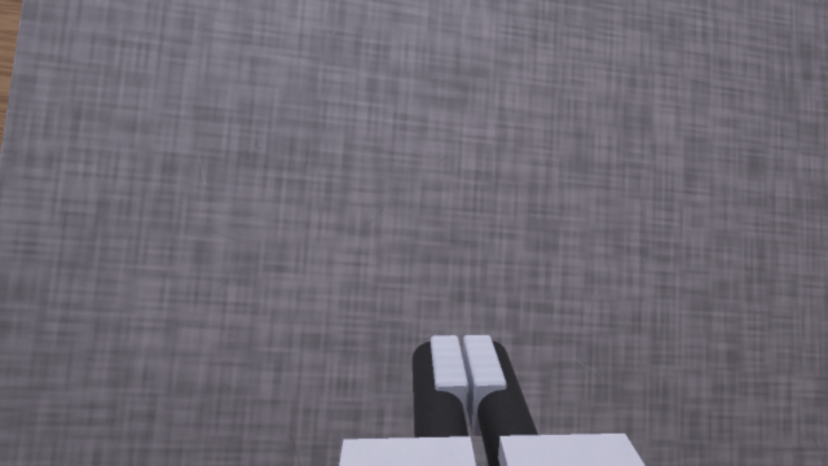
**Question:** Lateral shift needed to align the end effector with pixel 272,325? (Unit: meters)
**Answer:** 0.065 meters left

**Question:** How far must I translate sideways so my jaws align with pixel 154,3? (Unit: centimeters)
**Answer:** 11.2 centimeters left

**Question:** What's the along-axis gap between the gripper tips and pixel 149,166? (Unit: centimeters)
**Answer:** around 8.9 centimeters

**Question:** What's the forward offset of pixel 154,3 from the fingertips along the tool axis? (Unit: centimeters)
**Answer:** around 11.6 centimeters

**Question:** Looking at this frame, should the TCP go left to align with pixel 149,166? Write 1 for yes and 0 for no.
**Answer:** 1

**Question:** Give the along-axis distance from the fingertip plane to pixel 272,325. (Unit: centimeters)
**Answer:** around 7.0 centimeters

